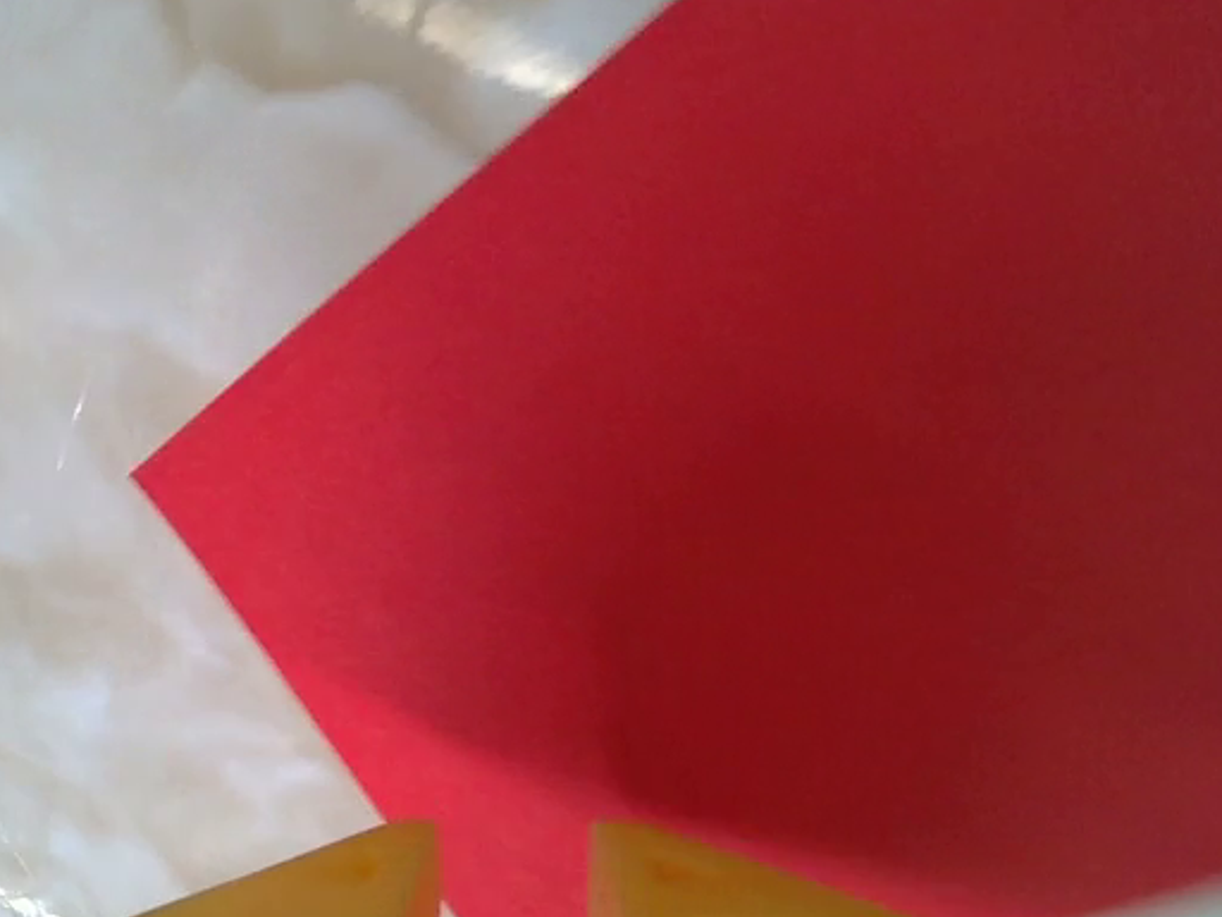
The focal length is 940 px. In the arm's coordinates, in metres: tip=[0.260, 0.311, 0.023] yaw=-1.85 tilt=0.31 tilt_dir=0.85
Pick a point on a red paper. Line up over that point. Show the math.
Red paper: pixel (779, 474)
Going straight down, the gripper lands at: (552, 782)
Offset right in the picture: about 0.021 m
Offset up in the picture: about 0.038 m
Picture right, in the arm's axes = (cos(yaw), sin(yaw)) = (cos(-1.85), sin(-1.85)) = (-0.276, -0.961)
Picture up, in the arm's axes = (-sin(yaw), cos(yaw)) = (0.961, -0.276)
Move = offset right * picture right + offset up * picture up = 0.021 * (-0.276, -0.961) + 0.038 * (0.961, -0.276) = (0.031, -0.031) m
Goal = tip + move = (0.260, 0.311) + (0.031, -0.031) = (0.291, 0.280) m
Distance to move = sqrt(0.031^2 + (-0.031)^2) = 0.044 m
Already lined up (within 0.02 m)? 0.044 >= 0.02, so no
